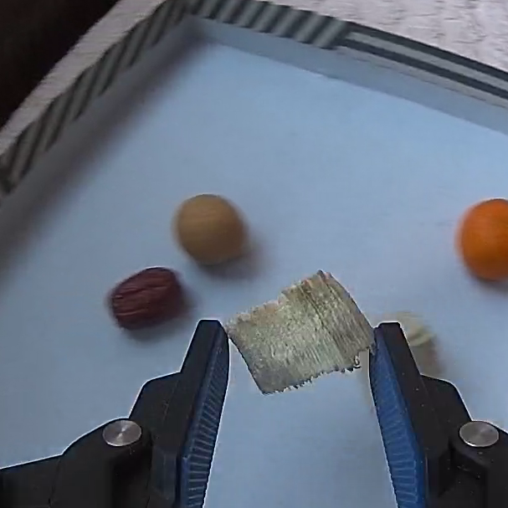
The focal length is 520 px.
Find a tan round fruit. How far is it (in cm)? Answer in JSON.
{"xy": [207, 226], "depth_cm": 18.5}
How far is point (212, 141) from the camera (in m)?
0.24
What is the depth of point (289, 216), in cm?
21.7
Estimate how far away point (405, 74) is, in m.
0.25
